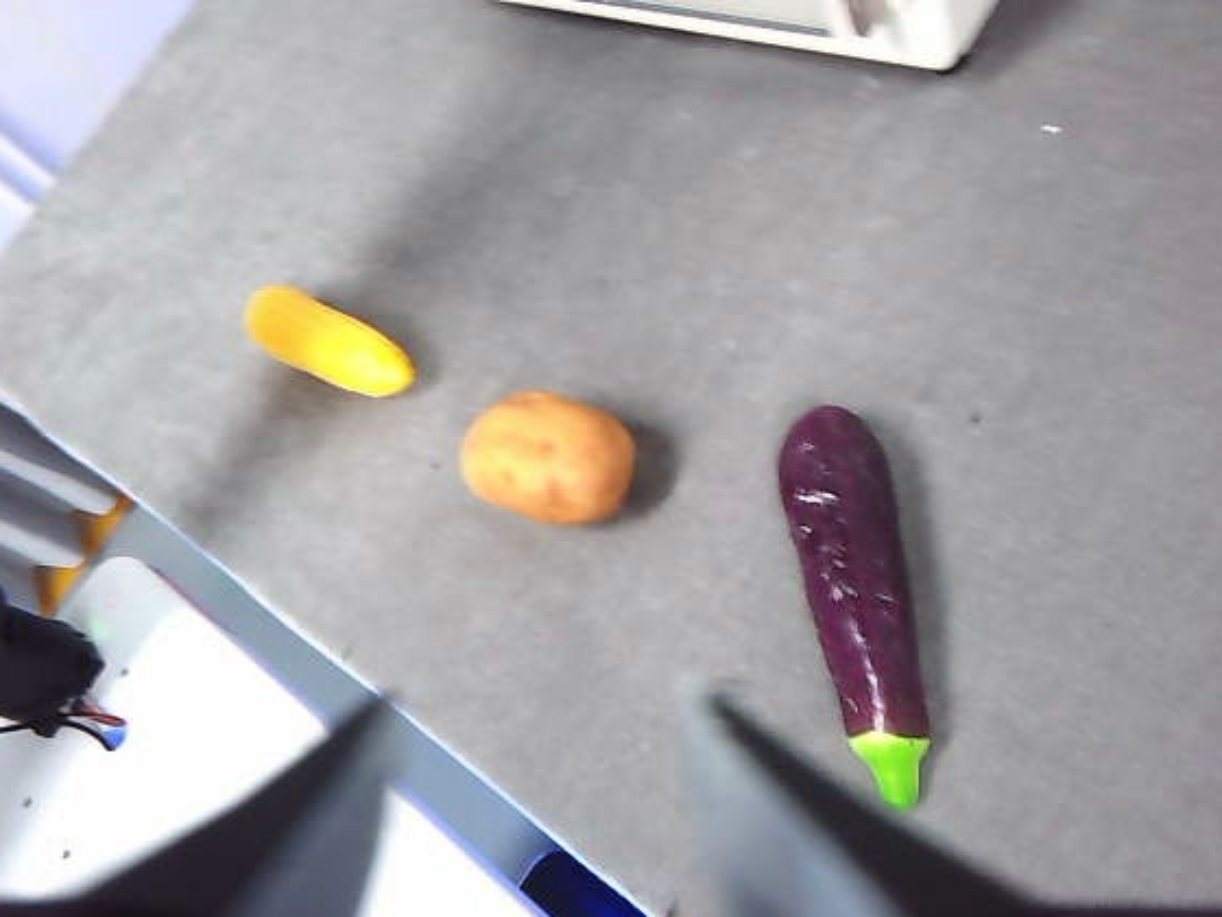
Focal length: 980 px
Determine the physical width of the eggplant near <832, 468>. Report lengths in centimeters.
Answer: around 3.8 centimeters
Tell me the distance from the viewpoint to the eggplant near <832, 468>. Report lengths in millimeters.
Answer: around 411 millimeters
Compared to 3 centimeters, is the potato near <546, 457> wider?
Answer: yep
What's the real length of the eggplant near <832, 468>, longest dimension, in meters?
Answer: around 0.166 meters
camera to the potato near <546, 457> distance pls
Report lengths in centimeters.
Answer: around 45.7 centimeters
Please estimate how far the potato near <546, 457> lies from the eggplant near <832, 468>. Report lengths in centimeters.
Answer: around 12.8 centimeters
